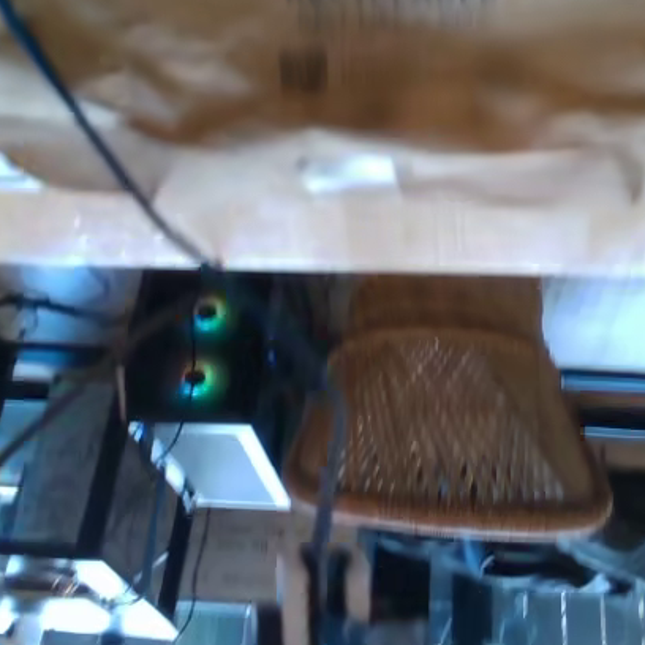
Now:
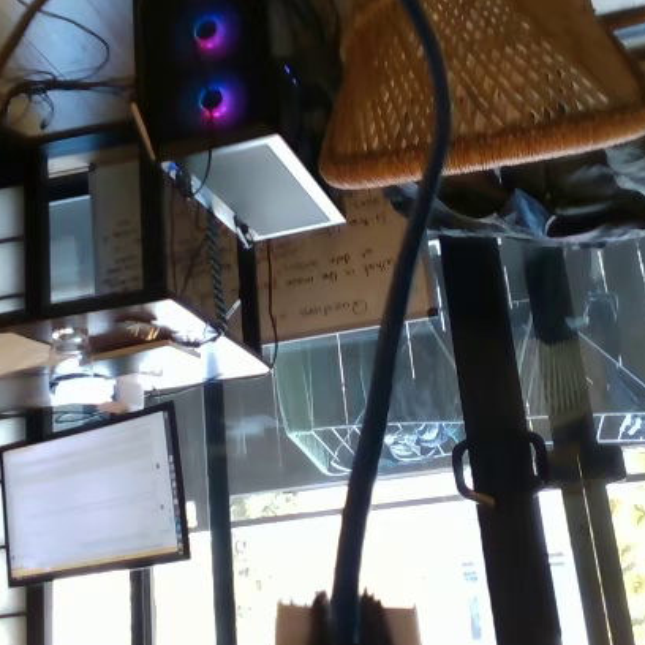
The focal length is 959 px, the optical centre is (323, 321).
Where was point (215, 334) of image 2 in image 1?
[134, 597]
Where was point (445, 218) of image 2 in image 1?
[386, 532]
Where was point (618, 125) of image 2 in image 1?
[569, 520]
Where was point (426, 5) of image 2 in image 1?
[413, 355]
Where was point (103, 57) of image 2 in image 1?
[101, 294]
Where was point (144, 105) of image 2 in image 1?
[130, 365]
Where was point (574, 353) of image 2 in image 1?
out of view
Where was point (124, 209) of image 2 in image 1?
[76, 428]
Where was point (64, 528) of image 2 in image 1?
out of view
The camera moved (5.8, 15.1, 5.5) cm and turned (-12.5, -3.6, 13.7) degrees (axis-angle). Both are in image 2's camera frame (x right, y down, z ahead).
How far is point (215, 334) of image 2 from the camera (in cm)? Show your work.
In image 1: (134, 597)
Lens distortion: small
With the camera's turn undone = (134, 597) rotated by (12.5, 3.6, -13.7) degrees = (245, 409)
Parallax in y = 409 - 334 = 75 px
Pixels from centre = 409 - 321 = 88 px
Depth = (focal length × move down - pixels from centre × move ahead) / parallax = (959 × 15.1 - 88 × 5.5) / 75 = (14480.9 - 484) / 75 = 13996.9 / 75 = 186.6 cm
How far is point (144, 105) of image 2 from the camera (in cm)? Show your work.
In image 1: (130, 365)
Lens distortion: small
With the camera's turn undone = (130, 365) rotated by (12.5, 3.6, -13.7) degrees = (181, 194)
Parallax in y = 194 - 105 = 89 px
Pixels from centre = 194 - 321 = -127 px
Depth = (focal length × move down - pixels from centre × move ahead) / parallax = (959 × 15.1 - (-127) × 5.5) / 89 = (14480.9 - (-698.5)) / 89 = 15179.4 / 89 = 170.6 cm
